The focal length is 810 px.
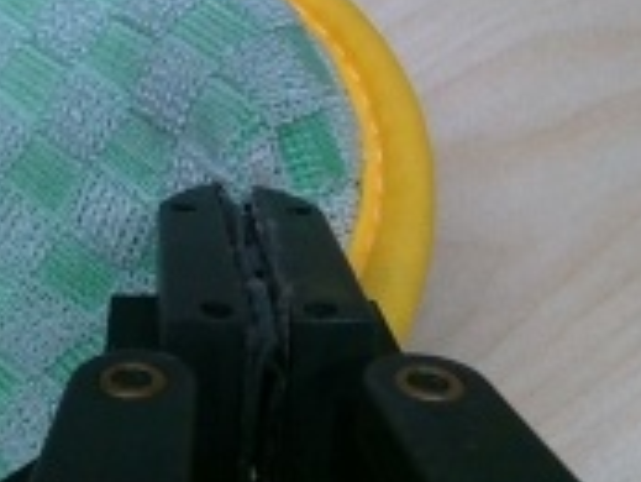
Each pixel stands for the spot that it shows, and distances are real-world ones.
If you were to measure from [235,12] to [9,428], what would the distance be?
2.83 inches

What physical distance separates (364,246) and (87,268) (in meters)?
0.04

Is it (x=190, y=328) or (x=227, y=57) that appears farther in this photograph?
(x=227, y=57)

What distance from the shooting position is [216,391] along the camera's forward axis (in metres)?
0.08

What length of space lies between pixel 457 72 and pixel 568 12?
0.03m

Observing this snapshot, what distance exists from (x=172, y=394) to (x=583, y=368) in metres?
0.10

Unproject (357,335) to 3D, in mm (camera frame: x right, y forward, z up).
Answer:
(3, 82, -9)

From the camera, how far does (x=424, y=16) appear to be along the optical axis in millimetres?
166

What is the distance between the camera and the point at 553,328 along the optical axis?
15.1 cm

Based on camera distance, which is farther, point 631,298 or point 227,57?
point 631,298

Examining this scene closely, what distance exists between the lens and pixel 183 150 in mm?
121

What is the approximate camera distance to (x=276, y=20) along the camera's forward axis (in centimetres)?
12.8

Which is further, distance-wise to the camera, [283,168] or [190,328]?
[283,168]

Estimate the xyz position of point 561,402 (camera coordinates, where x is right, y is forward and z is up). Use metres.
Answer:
(0.040, 0.148, -0.027)

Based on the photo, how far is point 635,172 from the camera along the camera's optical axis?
0.16m

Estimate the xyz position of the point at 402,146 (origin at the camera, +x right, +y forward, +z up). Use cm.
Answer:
(1.3, 13.6, 1.6)

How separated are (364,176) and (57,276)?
0.170 feet

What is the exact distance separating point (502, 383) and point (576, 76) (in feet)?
0.20

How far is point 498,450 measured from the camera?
2.68 inches

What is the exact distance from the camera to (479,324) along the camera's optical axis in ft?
0.49

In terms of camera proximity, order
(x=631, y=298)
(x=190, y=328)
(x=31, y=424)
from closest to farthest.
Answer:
(x=190, y=328) < (x=31, y=424) < (x=631, y=298)

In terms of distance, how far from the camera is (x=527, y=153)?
0.16 m

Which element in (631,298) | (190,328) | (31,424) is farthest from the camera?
(631,298)
